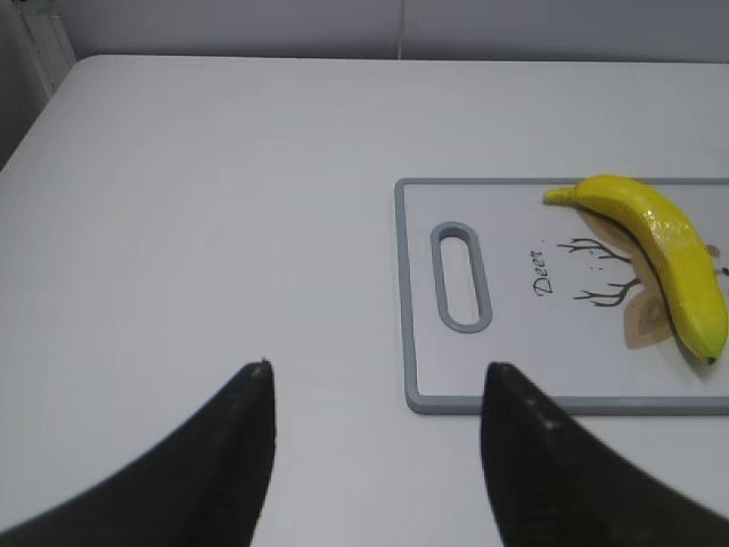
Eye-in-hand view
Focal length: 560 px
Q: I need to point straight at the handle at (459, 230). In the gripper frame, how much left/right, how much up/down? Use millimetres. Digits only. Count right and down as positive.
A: [74, 72]
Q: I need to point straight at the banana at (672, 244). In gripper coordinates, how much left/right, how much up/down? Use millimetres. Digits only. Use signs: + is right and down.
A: [222, 65]
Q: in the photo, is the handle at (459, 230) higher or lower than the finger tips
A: higher
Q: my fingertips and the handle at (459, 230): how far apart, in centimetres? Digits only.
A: 36.5
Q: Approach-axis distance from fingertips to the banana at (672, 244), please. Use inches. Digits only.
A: 11.6
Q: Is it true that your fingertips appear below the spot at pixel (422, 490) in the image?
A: no
